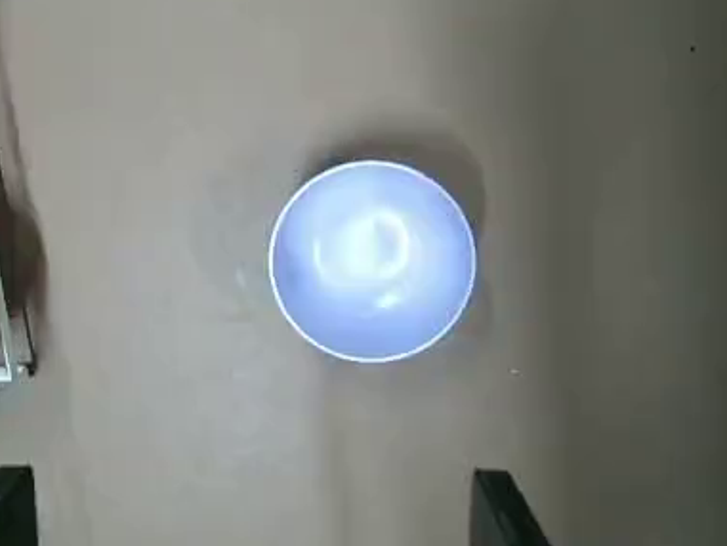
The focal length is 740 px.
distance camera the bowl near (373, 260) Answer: 0.538 metres
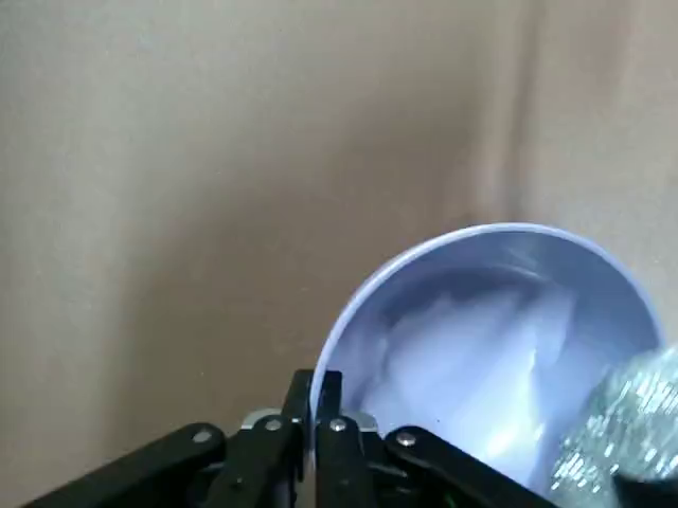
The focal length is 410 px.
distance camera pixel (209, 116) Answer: 0.171 metres
